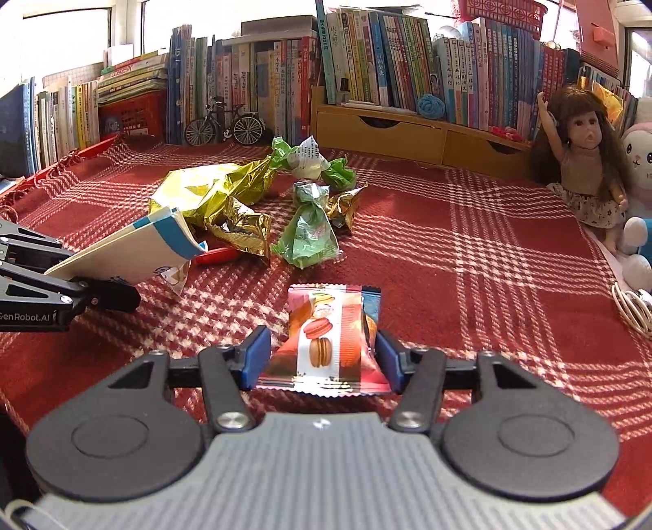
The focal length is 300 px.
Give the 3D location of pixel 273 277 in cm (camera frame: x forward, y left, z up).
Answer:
(22.5, 3.6, -1.3)

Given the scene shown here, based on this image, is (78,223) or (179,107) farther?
(179,107)

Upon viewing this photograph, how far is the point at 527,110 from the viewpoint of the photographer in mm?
435

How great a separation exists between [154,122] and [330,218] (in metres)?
0.58

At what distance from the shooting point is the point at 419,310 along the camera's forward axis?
20.2 centimetres

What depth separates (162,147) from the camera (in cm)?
56.8

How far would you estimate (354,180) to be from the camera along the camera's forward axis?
0.35 meters

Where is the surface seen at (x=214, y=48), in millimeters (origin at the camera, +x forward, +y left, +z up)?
(504, 231, 450)

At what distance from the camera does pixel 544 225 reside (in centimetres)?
32.4

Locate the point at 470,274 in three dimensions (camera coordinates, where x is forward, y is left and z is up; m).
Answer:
(0.238, -0.127, -0.013)

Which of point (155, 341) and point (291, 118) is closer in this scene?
point (155, 341)

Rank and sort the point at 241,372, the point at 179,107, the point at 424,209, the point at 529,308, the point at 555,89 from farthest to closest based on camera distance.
the point at 179,107
the point at 555,89
the point at 424,209
the point at 529,308
the point at 241,372

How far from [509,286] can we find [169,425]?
10.30 inches

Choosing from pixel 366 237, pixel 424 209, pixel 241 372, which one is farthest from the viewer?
pixel 424 209

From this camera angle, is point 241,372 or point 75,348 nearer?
point 241,372

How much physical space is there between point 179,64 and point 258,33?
7.30 inches

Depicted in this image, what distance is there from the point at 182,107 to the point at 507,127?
2.206 ft

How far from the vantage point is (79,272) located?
145 millimetres

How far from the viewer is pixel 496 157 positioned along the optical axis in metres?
0.47

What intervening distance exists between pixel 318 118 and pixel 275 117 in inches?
4.43

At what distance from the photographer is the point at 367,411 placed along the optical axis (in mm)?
135

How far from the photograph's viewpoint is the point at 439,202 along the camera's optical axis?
0.37 m

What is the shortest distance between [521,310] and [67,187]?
0.66 m
